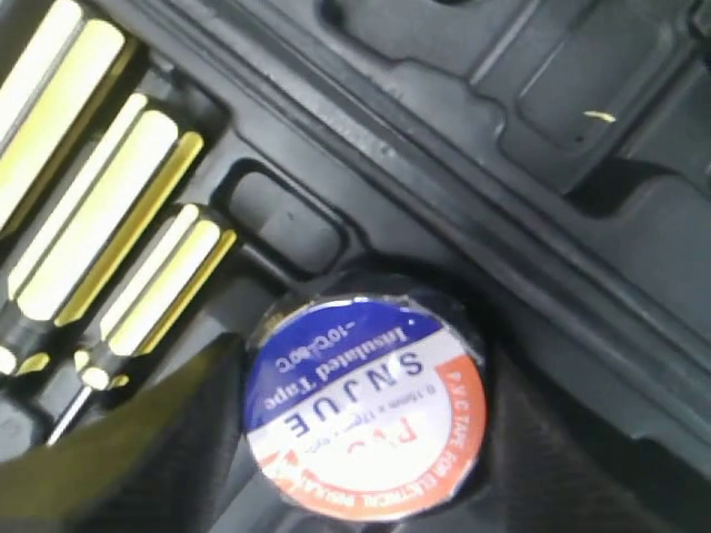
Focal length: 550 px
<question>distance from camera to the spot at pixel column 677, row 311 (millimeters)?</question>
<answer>118 mm.</answer>
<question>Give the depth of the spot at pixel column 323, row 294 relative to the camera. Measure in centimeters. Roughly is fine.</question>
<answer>11 cm.</answer>
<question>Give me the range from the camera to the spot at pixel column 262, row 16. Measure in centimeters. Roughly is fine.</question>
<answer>12 cm.</answer>
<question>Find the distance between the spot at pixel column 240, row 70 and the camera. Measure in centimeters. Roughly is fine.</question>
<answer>12 cm.</answer>
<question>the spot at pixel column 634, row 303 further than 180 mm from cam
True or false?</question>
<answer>False.</answer>
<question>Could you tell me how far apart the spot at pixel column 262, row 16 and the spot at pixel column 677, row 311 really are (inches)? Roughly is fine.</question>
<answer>4 in.</answer>
